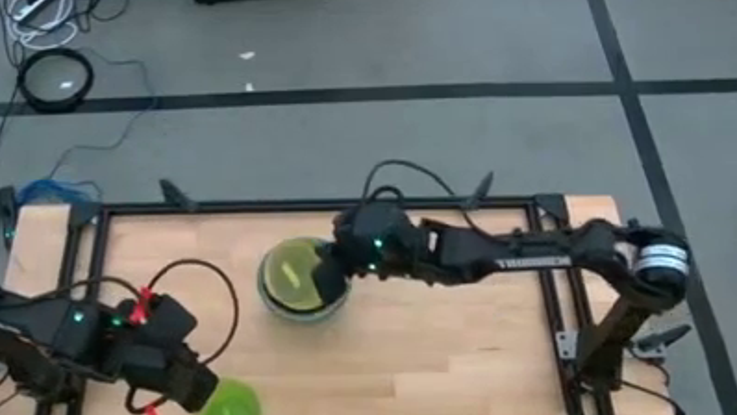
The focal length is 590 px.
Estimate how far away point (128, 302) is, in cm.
83.0
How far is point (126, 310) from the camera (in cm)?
82.3
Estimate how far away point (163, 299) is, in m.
0.784
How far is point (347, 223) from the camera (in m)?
0.856
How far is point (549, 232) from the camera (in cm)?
73.3
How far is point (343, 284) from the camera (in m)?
0.891
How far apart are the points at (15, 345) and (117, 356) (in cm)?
27.9
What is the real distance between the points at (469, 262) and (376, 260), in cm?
14.8
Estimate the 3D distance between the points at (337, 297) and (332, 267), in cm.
4.6
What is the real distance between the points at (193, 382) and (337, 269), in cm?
26.6
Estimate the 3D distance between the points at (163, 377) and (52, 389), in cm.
33.9
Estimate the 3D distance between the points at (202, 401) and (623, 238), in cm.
57.2
